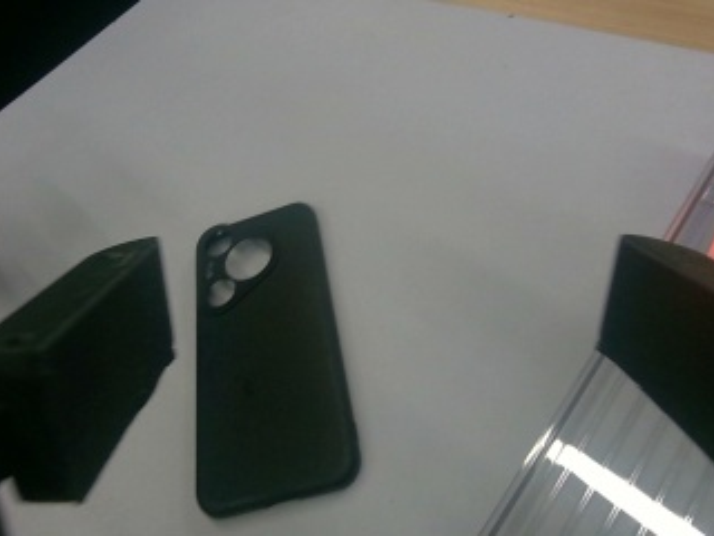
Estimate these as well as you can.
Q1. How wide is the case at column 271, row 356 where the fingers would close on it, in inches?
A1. 3.0

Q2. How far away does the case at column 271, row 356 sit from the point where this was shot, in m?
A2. 0.243

